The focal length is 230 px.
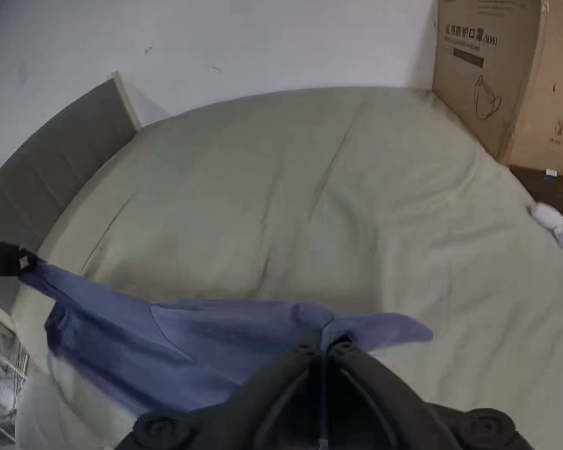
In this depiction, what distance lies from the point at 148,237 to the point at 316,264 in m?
0.336

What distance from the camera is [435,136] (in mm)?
470

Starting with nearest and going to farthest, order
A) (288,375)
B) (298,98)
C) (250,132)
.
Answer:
(288,375) < (250,132) < (298,98)

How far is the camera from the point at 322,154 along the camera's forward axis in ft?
1.558

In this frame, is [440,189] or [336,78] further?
[336,78]

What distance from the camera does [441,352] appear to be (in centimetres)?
18.4

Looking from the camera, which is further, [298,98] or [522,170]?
[298,98]

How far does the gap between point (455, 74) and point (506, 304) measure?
0.755m

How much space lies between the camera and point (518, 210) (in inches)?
10.73

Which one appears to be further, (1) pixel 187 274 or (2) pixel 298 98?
(2) pixel 298 98

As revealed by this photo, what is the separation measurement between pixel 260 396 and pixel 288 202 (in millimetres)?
341

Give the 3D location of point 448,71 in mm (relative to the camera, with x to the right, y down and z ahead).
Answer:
(562, -569, 568)

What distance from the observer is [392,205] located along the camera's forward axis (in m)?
0.337

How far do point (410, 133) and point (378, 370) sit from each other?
1.908 ft

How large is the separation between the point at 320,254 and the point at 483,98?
1.997ft

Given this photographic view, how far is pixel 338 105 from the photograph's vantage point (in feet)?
2.222

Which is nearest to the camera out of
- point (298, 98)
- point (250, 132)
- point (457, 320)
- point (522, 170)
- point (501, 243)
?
point (457, 320)

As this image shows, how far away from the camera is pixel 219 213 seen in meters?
0.411

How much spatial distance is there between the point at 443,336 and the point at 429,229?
0.160 metres

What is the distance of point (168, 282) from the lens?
33.4 cm

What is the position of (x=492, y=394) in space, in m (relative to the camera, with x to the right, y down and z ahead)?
(0.219, 0.184, 0.130)

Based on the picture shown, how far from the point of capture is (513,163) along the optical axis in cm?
35.0

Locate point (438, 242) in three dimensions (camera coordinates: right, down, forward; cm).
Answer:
(21.8, 2.2, 27.4)
